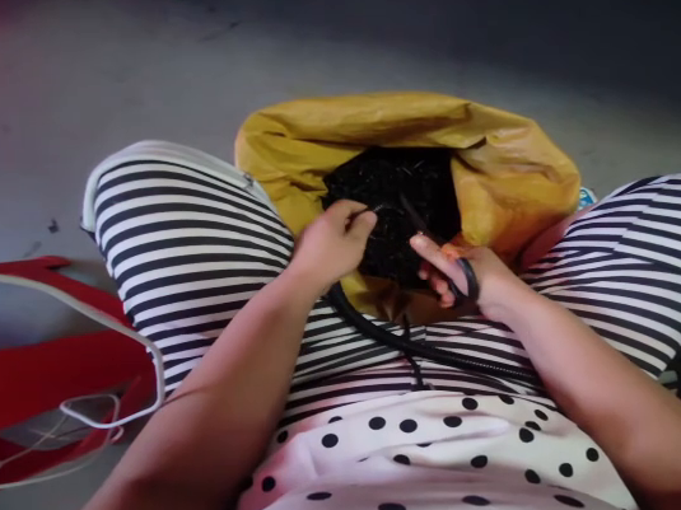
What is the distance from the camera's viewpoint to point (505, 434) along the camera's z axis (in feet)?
0.76

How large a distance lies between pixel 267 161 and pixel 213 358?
39.4cm

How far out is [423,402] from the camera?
0.27m

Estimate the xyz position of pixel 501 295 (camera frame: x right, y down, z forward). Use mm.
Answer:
(146, 48, 345)

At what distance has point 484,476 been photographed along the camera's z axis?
0.22 meters

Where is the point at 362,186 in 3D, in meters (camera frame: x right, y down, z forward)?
(0.042, -0.153, 0.726)

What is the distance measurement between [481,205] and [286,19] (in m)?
0.63

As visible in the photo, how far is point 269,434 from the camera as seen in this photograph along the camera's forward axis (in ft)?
0.98

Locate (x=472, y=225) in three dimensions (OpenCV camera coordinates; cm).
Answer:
(20.2, -5.8, 60.4)

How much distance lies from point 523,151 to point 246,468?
0.59m

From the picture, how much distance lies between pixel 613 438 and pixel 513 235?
37.4 cm

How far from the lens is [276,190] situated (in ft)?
1.95

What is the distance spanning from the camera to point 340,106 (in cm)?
58.1

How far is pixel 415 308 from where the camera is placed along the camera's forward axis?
0.61 meters

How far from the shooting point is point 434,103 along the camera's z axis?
0.56 m

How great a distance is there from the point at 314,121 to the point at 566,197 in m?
0.37

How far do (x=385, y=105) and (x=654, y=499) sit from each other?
24.03 inches

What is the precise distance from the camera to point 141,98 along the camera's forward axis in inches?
35.55
